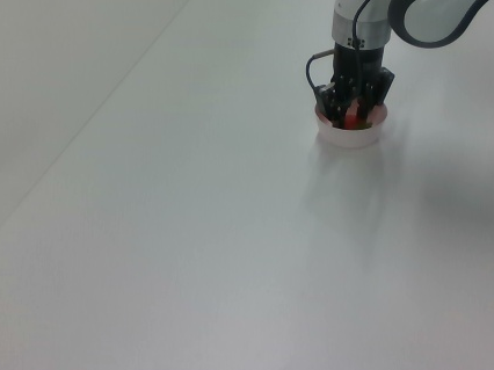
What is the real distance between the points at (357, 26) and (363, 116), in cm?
20.2
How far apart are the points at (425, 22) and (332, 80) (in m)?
0.236
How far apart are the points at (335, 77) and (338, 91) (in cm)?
2.3
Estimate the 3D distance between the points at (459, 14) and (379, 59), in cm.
19.7
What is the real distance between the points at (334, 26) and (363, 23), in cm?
5.3
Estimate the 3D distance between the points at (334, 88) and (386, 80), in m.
0.095
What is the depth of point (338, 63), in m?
1.080
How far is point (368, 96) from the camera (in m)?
1.127
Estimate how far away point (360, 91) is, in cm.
112.1
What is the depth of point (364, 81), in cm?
111.1
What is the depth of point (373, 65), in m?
1.064
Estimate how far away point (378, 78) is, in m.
1.125
